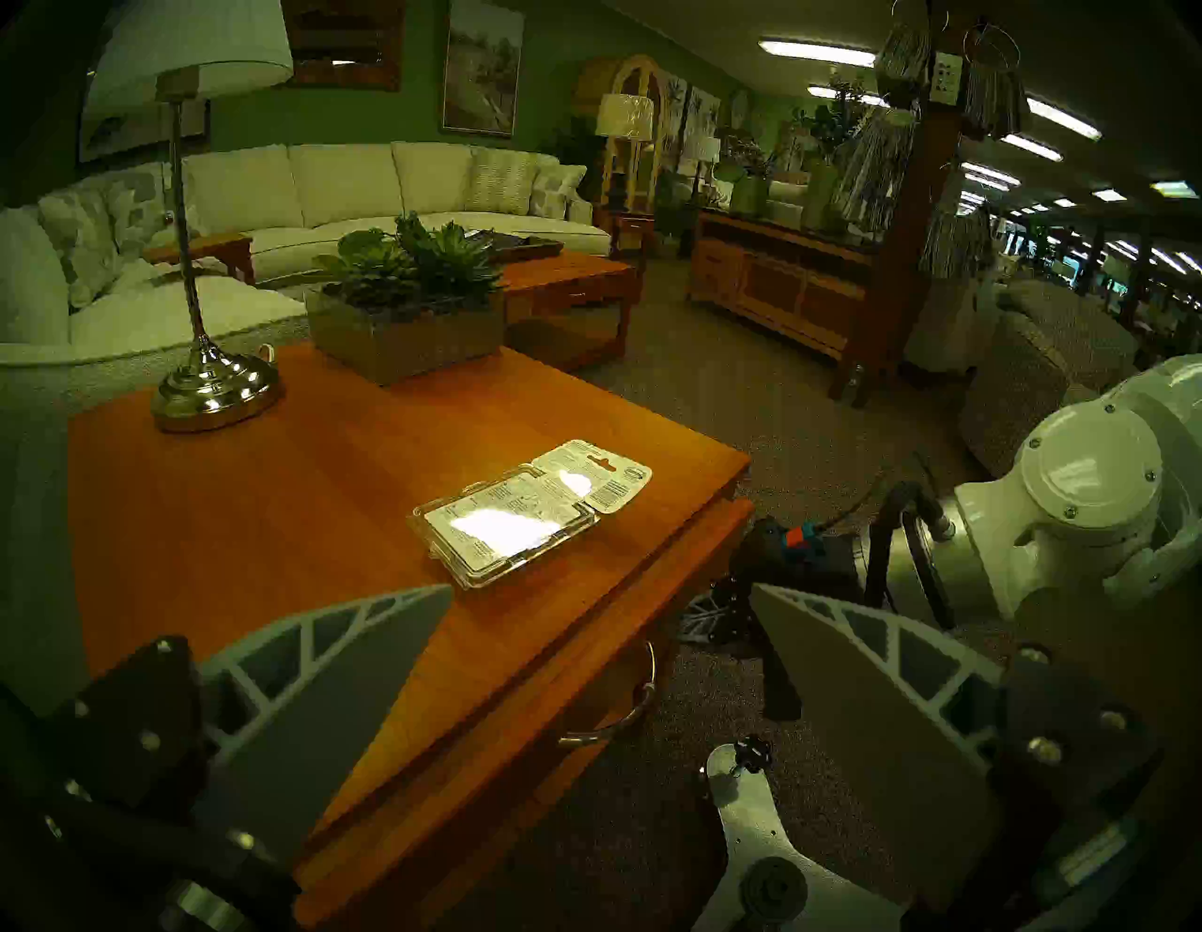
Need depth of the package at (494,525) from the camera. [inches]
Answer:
12.4 in.
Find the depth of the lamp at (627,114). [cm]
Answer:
261.3 cm.
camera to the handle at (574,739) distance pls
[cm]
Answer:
28.5 cm.
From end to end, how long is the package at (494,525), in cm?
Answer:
17.6 cm.
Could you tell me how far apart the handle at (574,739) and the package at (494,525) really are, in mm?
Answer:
151 mm.
